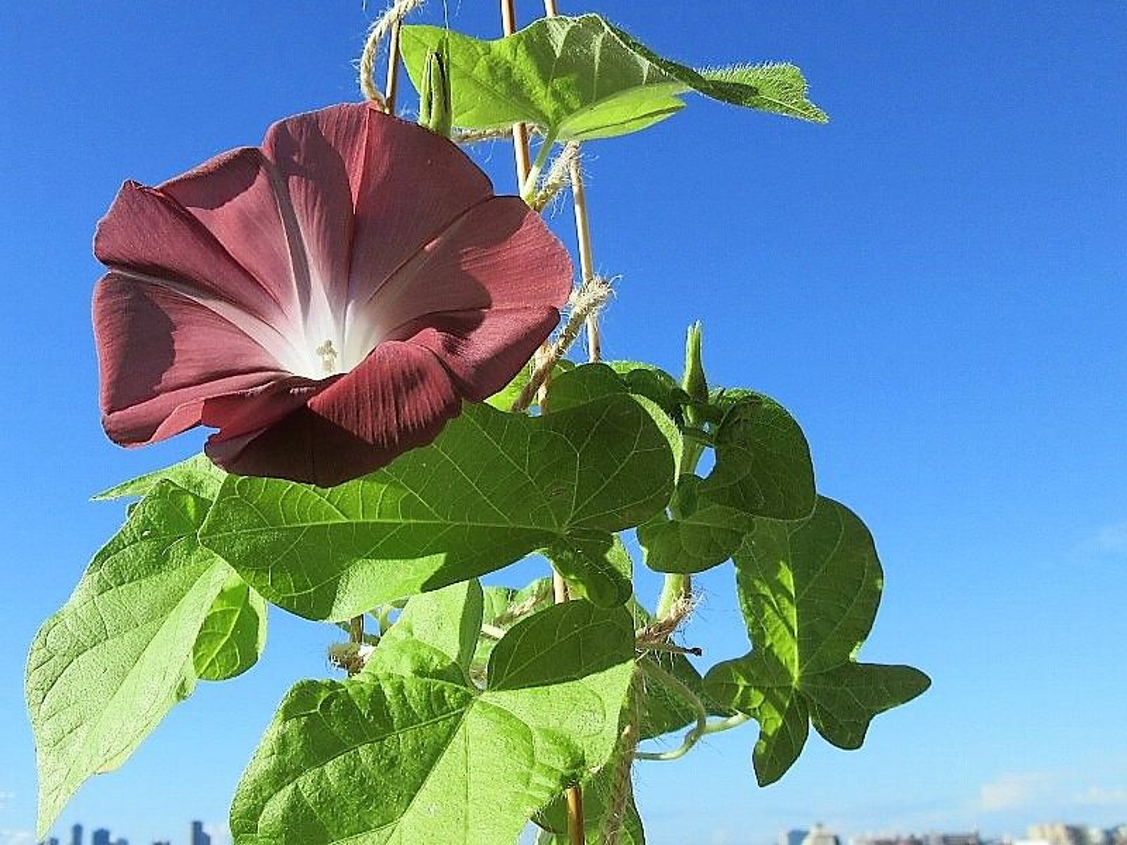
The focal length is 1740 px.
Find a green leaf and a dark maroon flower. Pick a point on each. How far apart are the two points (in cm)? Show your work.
Green leaf: pixel (445, 506), depth ~ 36.5 cm
Dark maroon flower: pixel (319, 299), depth ~ 37.0 cm
Gap in the image plane ~ 5.2 cm
Depth gap = 37.0 - 36.5 = 0.5 cm
Total distance = sqrt(gap in the image plane**2 + depth gap**2) = sqrt(5.2**2 + 0.5**2) = 5.2 cm
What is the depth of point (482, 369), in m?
0.34
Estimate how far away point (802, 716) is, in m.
0.48
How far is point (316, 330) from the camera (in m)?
0.37
